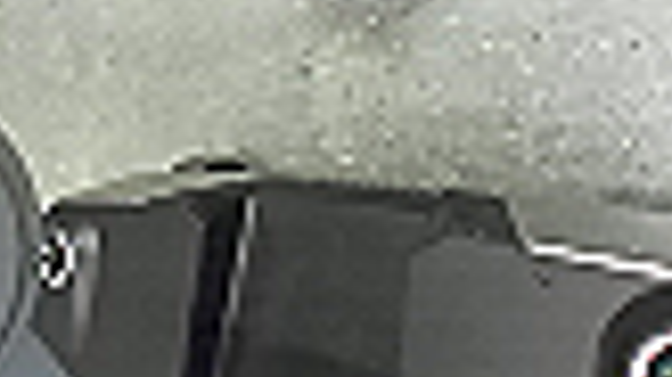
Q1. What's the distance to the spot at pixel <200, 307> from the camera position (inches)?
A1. 23.7

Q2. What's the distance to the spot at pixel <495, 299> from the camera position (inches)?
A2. 17.4

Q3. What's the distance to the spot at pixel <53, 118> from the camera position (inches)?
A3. 45.0

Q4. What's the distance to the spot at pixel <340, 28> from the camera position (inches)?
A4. 31.9

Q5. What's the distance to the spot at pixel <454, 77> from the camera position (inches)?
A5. 28.9

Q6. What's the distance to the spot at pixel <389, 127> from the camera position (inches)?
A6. 30.8

